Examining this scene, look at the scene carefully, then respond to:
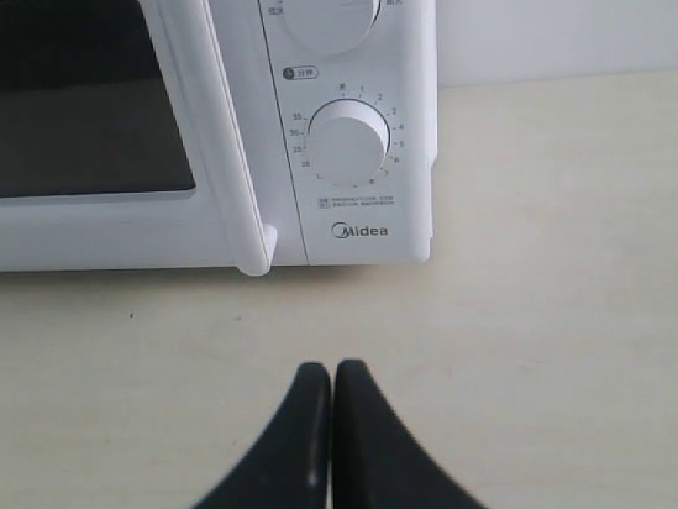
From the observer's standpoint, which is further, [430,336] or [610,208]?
[610,208]

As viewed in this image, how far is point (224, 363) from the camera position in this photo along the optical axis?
37.7 centimetres

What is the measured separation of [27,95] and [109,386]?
0.182 meters

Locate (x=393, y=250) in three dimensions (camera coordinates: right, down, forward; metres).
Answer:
(0.035, -0.003, 0.397)

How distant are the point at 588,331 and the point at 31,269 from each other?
15.22 inches

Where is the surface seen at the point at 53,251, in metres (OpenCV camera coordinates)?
(-0.204, -0.002, 0.436)

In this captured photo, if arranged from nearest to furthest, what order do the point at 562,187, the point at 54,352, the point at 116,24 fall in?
the point at 116,24 → the point at 54,352 → the point at 562,187

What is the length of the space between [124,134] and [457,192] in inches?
10.44

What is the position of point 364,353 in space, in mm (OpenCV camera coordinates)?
(16, 60, 369)

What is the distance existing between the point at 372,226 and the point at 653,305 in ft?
0.579

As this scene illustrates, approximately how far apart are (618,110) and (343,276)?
0.339 metres

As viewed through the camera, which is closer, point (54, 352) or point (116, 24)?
point (116, 24)

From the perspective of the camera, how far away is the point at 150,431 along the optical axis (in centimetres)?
34.3

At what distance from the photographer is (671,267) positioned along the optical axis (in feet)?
1.307

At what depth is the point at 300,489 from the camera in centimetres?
7.4

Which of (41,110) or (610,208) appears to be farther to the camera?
(610,208)

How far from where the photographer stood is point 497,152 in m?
0.548

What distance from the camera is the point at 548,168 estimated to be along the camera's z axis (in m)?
0.514

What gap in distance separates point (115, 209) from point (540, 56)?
18.66 inches

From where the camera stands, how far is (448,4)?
2.056 ft

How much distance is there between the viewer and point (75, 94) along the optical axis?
361 mm

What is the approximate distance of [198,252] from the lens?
40.9 cm

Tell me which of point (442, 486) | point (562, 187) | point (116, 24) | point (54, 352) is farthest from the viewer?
point (562, 187)
